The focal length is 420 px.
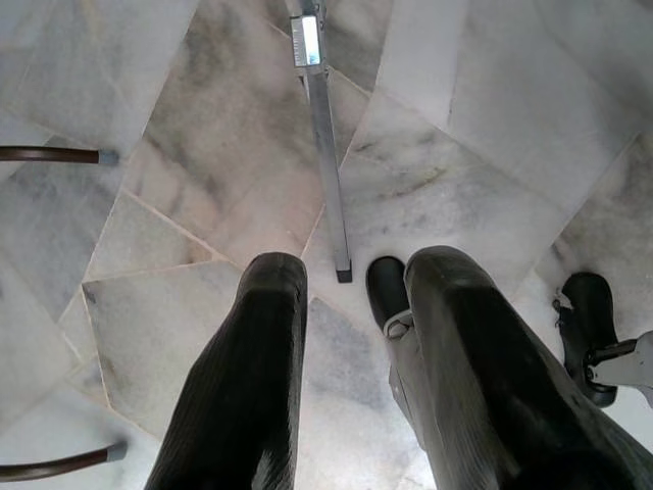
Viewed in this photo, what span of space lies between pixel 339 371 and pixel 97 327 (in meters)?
0.40

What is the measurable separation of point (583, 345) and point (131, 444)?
0.72 meters

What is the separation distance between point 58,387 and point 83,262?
215 millimetres

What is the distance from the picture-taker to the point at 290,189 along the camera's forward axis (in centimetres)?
64.3

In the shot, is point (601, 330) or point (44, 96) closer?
point (601, 330)

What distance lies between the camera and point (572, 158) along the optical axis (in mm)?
618

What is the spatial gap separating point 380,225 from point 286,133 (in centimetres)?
20.6

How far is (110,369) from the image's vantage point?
0.67 m

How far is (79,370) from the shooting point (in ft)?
2.21

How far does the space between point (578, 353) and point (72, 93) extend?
34.86 inches

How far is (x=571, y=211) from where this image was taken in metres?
0.62

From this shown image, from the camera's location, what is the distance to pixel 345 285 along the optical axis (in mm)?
641

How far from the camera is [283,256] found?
0.321 feet

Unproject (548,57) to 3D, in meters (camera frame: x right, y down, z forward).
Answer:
(0.329, -0.281, 0.617)

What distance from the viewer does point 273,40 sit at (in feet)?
2.10

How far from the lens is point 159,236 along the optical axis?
0.66 meters

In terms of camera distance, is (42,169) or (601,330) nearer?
(601,330)

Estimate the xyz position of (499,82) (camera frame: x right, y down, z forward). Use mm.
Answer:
(257, -246, 623)

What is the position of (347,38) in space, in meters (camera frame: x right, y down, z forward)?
(0.025, -0.319, 0.636)

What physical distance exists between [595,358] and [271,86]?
0.61 m
